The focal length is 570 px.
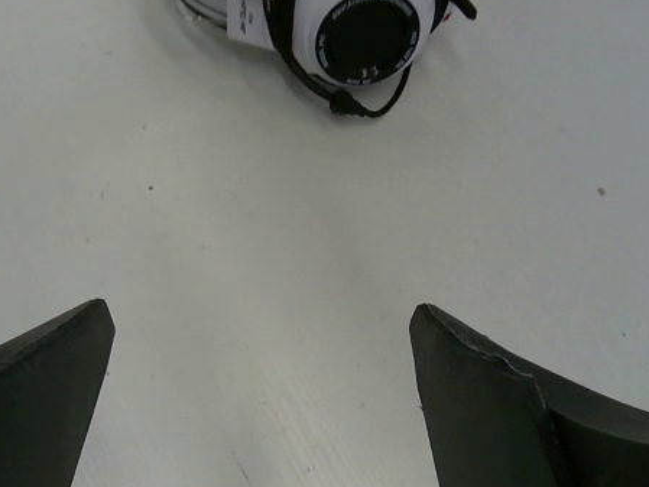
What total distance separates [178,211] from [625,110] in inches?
14.14

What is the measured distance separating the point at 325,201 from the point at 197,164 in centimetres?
9.1

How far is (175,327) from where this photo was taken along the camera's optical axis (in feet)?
1.107

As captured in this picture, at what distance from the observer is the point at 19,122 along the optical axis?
0.367 meters

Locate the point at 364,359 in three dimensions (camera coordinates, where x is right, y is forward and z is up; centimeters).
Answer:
(2.5, 35.3, -7.2)

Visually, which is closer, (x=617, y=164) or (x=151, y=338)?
(x=151, y=338)

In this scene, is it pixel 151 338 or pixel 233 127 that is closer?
pixel 151 338

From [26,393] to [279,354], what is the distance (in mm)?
251

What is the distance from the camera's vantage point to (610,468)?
6.3cm

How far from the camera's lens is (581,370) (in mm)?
378

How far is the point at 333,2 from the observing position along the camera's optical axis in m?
0.331

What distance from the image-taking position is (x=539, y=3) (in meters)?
0.494

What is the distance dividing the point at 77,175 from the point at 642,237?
399 millimetres

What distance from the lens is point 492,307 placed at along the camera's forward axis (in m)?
0.383

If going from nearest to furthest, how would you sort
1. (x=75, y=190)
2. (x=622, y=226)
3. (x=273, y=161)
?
(x=75, y=190), (x=273, y=161), (x=622, y=226)

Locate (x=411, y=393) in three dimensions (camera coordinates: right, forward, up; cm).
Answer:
(5.3, 35.1, -9.2)

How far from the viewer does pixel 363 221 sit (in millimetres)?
388
